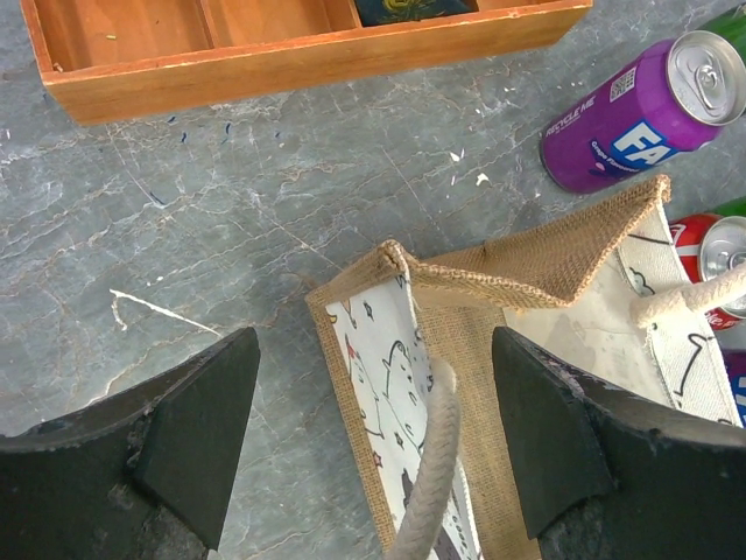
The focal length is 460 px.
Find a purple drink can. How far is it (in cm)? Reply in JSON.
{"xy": [671, 99], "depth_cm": 23.9}
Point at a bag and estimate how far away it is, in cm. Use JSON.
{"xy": [563, 280], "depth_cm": 17.0}
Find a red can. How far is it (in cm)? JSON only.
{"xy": [708, 239], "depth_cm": 23.2}
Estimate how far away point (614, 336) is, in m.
0.213
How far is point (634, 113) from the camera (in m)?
0.256
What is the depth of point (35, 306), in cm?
25.6
